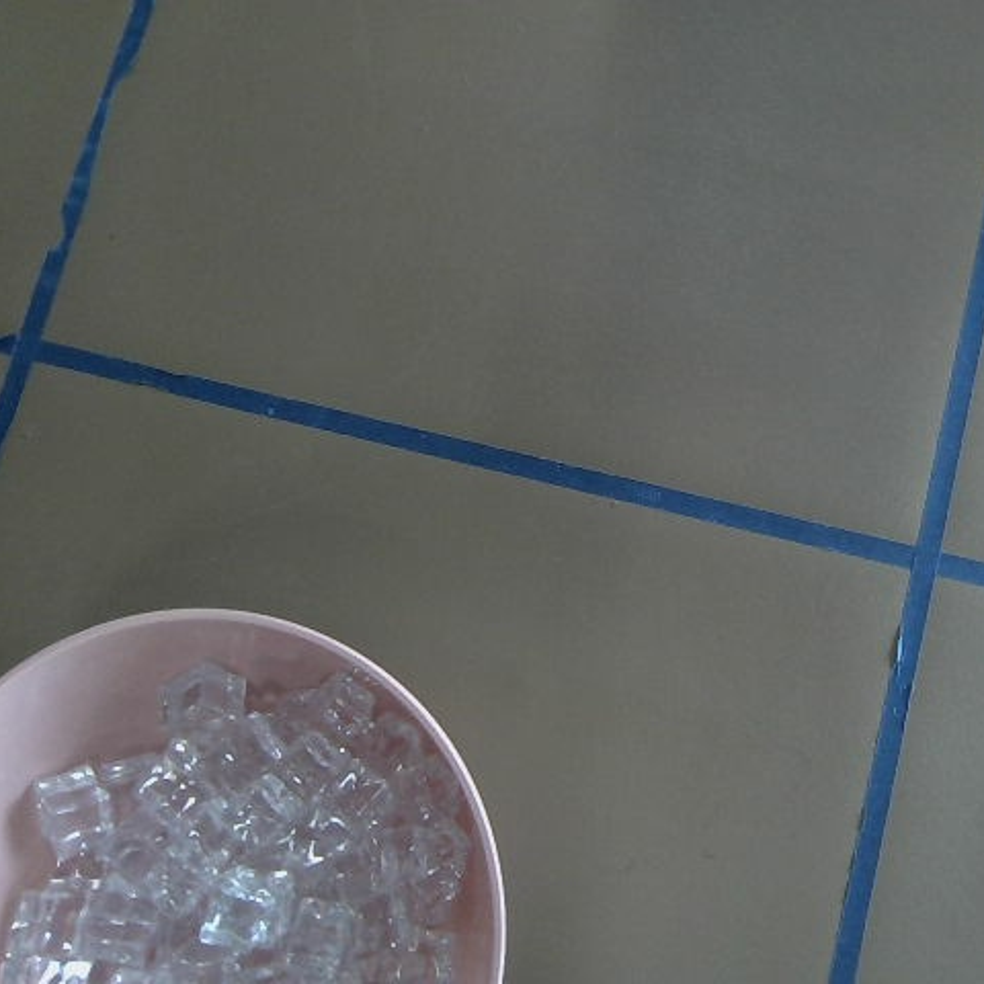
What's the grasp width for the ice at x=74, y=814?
About 2.5 centimetres across.
